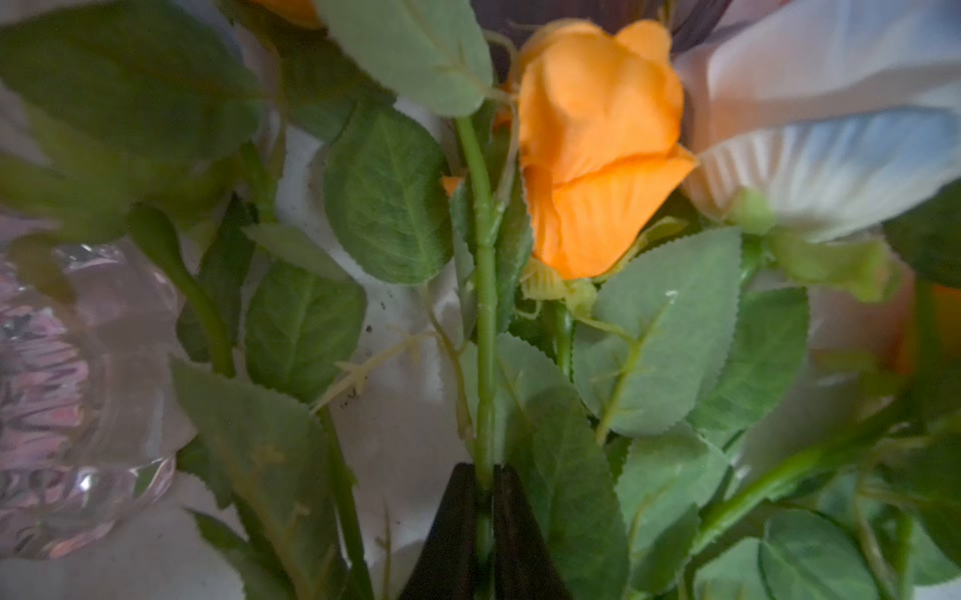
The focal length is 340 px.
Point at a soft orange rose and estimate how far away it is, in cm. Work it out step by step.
Location: (599, 146)
Edge pixels: (520, 158), (679, 135)
Apparent size = sqrt((679 - 520)^2 + (158 - 135)^2) = 161 px
Physical size ≈ 3.7 cm
Distance = focal length * physical size / apparent size = 340 * 3.7 / 161 = 7.8 cm
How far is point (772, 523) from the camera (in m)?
0.10
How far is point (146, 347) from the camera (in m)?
0.10
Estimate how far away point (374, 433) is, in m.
0.11
